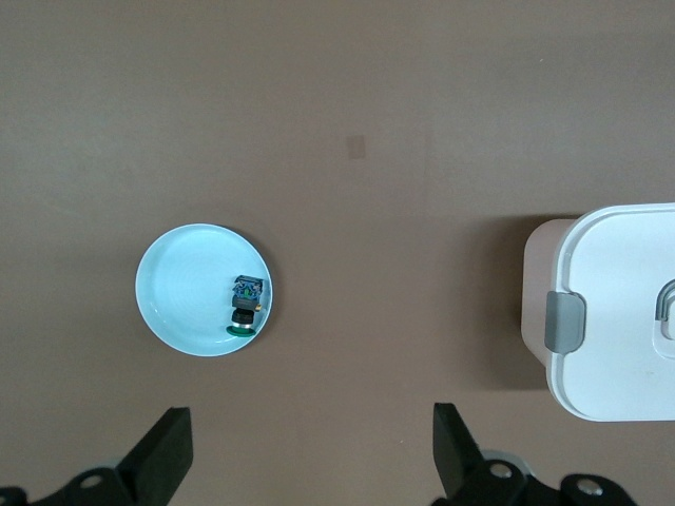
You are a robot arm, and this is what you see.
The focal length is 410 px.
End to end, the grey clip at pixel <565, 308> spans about 64 millimetres.
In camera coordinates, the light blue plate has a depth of 563 millimetres.
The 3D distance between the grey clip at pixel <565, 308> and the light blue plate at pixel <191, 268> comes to 463 millimetres.
